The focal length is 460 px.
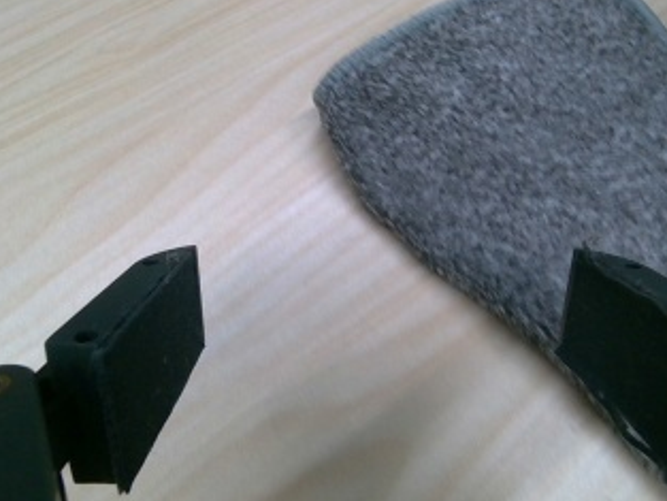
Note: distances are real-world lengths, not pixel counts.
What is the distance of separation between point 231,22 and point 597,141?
155 millimetres

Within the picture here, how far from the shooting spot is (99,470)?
0.067 meters

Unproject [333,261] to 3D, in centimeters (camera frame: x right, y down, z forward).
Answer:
(0.0, 0.3, 15.2)

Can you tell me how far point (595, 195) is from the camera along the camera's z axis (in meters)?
0.154

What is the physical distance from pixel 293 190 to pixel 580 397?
0.112 metres

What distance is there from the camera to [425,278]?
0.149 metres

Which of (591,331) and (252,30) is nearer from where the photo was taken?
(591,331)

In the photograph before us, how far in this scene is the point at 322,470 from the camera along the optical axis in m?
0.126

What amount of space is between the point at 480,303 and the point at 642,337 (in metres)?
0.074

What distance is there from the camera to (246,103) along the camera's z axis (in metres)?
0.180

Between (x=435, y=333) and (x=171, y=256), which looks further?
(x=435, y=333)

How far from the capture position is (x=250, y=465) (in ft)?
0.417

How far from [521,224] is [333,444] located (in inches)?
3.51

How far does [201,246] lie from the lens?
155 mm

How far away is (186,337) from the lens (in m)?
0.088

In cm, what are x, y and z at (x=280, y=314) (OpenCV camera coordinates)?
(-1.7, 2.0, 14.5)

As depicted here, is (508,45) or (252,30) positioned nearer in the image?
(508,45)
